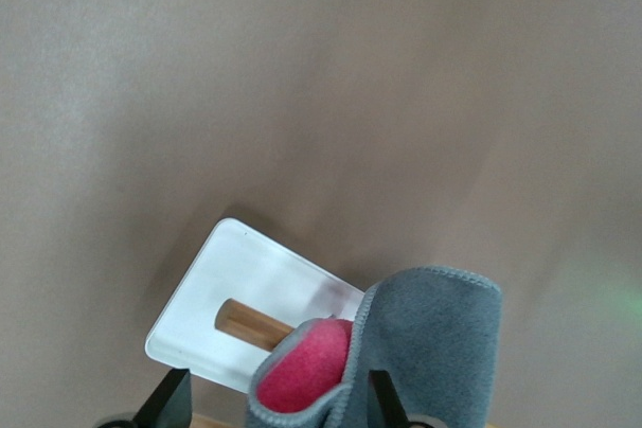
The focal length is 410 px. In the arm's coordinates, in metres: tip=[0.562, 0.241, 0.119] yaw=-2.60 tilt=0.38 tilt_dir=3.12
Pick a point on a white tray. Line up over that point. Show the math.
White tray: pixel (241, 264)
Spot straight below the gripper: (280, 386)
Gap right in the image ≈ 0.007 m, ignoring height (the point only appears left of the landing spot because of the viewpoint)
Gap up in the image ≈ 0.009 m
Image right, in the arm's axes = (cos(yaw), sin(yaw)) = (cos(-2.60), sin(-2.60)) = (-0.857, -0.516)
Image up, in the arm's axes = (-sin(yaw), cos(yaw)) = (0.516, -0.857)
Move = gap right × image right + gap up × image up = 0.007 × (-0.857, -0.516) + 0.009 × (0.516, -0.857) = (-0.001, -0.011) m
New position = tip + move = (0.562, 0.241) + (-0.001, -0.011) = (0.561, 0.230) m
Distance to move = √((-0.001)² + (-0.011)²) = 0.011 m
Lined up already (within 0.02 m)? 0.011 < 0.02, so yes
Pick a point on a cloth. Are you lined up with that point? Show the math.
Cloth: pixel (426, 322)
Spot straight below the gripper: (280, 386)
Gap right in the image ≈ 0.069 m
Gap up in the image ≈ 0.013 m
Image right, in the arm's axes = (cos(yaw), sin(yaw)) = (cos(-2.60), sin(-2.60)) = (-0.857, -0.516)
Image up, in the arm's axes = (-sin(yaw), cos(yaw)) = (0.516, -0.857)
Move = gap right × image right + gap up × image up = 0.069 × (-0.857, -0.516) + 0.013 × (0.516, -0.857) = (-0.052, -0.047) m
New position = tip + move = (0.562, 0.241) + (-0.052, -0.047) = (0.510, 0.194) m
Distance to move = √((-0.052)² + (-0.047)²) = 0.070 m
Lined up (within 0.02 m)? 0.070 ≥ 0.02, so no
